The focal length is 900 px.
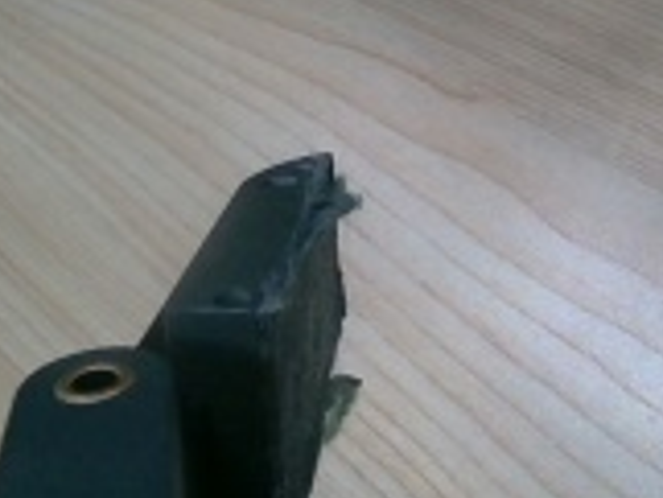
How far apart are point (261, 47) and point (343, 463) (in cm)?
12.1

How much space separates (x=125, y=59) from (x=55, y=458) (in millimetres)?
224

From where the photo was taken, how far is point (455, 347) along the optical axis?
0.189 metres

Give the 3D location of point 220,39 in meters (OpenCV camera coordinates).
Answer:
(-0.031, -0.061, 0.261)

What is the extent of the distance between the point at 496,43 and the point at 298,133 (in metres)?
0.056

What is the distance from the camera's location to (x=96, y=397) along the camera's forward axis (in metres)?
0.071

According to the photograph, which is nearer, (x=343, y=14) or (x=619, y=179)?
(x=619, y=179)

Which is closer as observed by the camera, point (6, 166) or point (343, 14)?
point (343, 14)

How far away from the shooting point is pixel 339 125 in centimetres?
22.8

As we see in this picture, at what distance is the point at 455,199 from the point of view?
0.205m

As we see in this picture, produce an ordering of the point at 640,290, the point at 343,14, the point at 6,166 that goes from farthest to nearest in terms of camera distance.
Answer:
1. the point at 6,166
2. the point at 343,14
3. the point at 640,290

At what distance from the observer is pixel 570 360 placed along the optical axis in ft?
0.582

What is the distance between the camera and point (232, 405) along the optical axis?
0.074 m

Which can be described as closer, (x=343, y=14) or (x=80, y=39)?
(x=343, y=14)

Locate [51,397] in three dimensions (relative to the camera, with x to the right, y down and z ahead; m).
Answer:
(-0.020, 0.011, 0.071)

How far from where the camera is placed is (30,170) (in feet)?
0.877

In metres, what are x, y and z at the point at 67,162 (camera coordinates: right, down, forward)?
(-0.073, -0.025, 0.263)

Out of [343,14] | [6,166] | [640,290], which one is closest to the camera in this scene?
[640,290]

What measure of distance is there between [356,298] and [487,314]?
3.1cm

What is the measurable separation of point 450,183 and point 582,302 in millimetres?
44

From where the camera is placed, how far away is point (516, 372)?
18.1 centimetres

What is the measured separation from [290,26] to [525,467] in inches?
5.50

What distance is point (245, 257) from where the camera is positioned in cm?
8.1
